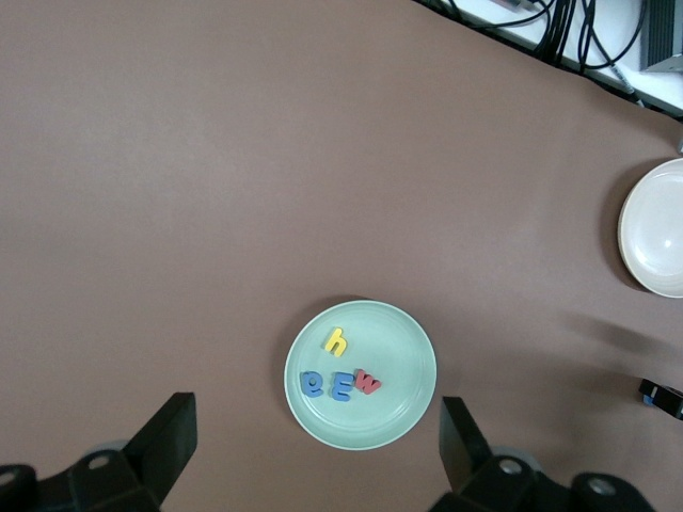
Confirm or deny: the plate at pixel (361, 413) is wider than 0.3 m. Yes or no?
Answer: no
